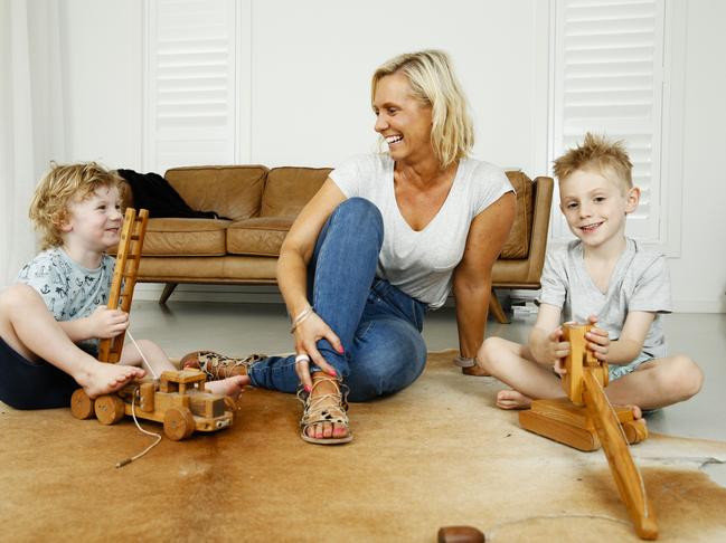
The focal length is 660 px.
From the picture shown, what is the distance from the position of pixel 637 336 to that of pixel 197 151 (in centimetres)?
344

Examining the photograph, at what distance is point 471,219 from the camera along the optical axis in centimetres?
164

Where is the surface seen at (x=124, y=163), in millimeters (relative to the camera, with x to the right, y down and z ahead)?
(-1545, -700, 4266)

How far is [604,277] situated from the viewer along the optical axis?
1.42m

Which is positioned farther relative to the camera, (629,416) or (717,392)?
(717,392)

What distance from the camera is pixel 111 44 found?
426cm

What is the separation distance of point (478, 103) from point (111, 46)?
239cm

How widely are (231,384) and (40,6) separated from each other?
143 inches

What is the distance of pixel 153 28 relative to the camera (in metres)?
4.21

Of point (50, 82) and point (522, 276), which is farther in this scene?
point (50, 82)

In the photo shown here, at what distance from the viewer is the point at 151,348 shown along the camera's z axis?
156 centimetres

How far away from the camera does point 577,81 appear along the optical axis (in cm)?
383

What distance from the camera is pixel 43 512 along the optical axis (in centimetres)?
89

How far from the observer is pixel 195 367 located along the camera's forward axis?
1.68m

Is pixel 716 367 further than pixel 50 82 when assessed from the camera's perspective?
No

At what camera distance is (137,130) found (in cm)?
425

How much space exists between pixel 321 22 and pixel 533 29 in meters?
1.27

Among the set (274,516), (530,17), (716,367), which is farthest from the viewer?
(530,17)

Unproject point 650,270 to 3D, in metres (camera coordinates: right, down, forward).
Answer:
(0.59, 0.00, 1.36)

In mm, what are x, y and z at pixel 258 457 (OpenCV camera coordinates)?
(-177, 318, 1122)

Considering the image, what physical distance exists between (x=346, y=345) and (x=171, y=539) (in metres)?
0.60

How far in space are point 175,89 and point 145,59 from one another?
11.2 inches

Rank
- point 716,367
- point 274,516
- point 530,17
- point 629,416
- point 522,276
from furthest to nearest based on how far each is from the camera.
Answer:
point 530,17 → point 522,276 → point 716,367 → point 629,416 → point 274,516
